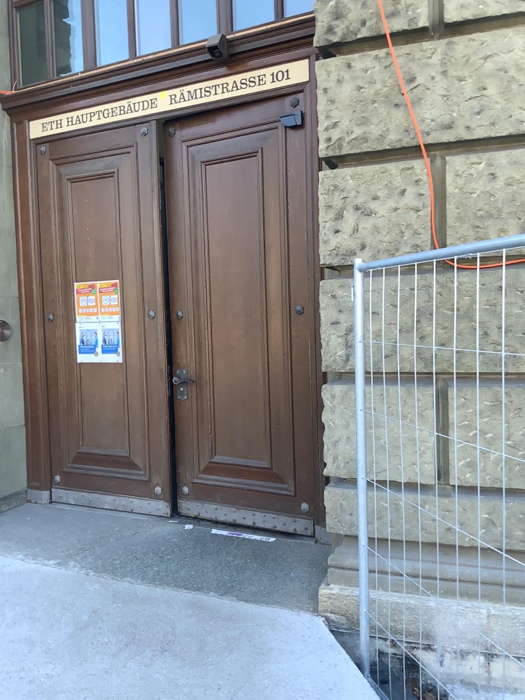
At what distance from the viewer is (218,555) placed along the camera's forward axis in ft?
11.3

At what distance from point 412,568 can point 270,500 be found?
4.45ft

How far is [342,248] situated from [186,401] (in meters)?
1.91

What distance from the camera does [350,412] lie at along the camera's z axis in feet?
9.04

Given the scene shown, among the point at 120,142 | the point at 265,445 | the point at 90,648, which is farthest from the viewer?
the point at 120,142

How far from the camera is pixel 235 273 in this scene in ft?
12.8

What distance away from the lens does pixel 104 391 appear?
14.3ft

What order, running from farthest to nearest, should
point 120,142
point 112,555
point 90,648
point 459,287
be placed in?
1. point 120,142
2. point 112,555
3. point 90,648
4. point 459,287

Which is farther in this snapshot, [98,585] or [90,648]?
[98,585]

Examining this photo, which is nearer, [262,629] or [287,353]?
[262,629]

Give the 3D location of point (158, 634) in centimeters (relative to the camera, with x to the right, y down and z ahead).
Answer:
(-47, 134, 266)

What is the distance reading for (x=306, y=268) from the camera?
11.9 feet

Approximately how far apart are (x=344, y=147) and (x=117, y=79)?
2.21 meters

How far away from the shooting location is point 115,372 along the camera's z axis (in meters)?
4.31

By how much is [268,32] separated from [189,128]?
31.9 inches

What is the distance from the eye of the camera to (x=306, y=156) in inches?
142

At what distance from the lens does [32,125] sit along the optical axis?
4488 millimetres

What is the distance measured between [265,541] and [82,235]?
2.58 meters

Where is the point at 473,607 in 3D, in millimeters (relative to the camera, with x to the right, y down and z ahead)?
(917, 1147, 2512)

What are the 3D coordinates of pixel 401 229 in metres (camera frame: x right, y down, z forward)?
(0.64, -0.51, 2.63)

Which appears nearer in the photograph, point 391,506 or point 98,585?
point 391,506

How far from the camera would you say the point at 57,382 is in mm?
4535

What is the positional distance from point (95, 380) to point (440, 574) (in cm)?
282
